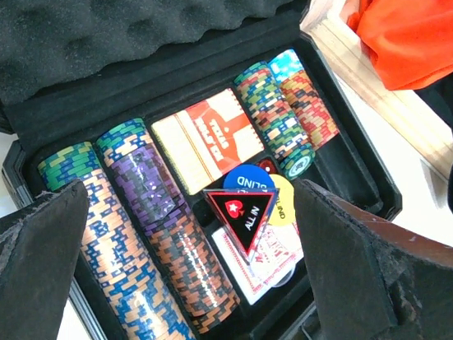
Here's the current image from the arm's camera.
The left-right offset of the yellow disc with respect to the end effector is 8.2 centimetres to the right.
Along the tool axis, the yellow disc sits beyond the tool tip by 7.1 centimetres.
